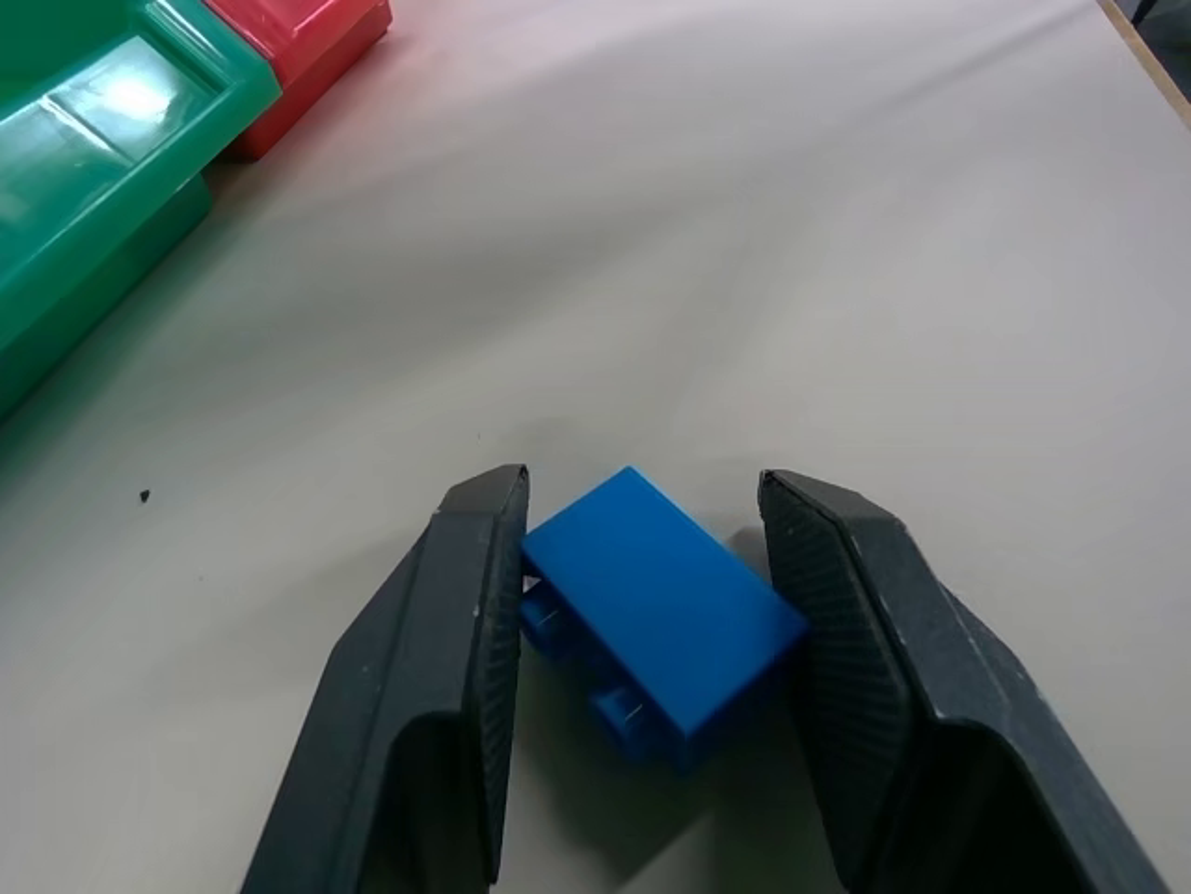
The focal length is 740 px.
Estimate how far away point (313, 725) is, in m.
0.061
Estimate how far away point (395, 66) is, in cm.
25.5
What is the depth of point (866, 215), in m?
0.159
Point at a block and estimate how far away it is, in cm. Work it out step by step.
Position in the image: (663, 606)
Edges: (540, 526), (735, 701)
Apparent size = √((735 - 540)² + (701 - 526)²) = 262 px
True size ≈ 3.3 cm
Depth = focal length · true size / apparent size = 740 · 3.3 / 262 = 9.3 cm
